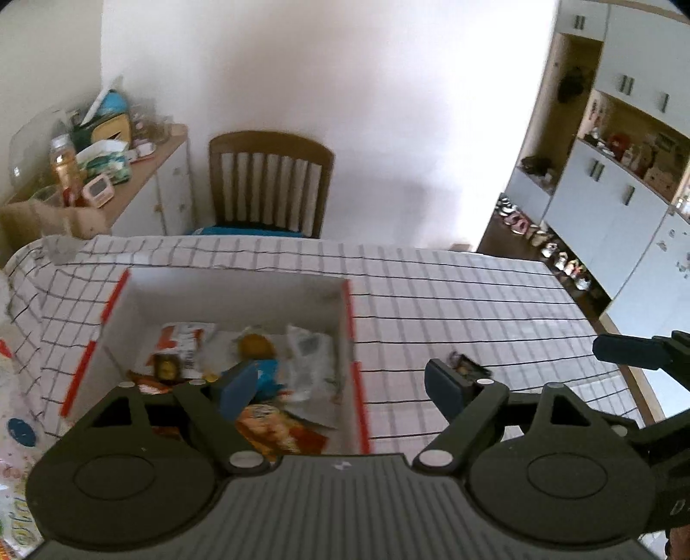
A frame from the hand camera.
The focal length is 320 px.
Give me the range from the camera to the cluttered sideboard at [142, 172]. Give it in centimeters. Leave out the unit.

69.6

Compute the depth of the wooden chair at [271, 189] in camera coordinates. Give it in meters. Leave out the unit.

1.105

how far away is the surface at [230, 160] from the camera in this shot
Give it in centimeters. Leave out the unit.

102.9

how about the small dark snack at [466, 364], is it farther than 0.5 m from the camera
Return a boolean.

false

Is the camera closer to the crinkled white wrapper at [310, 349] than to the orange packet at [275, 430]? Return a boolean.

false

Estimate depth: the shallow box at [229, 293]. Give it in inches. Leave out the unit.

14.6

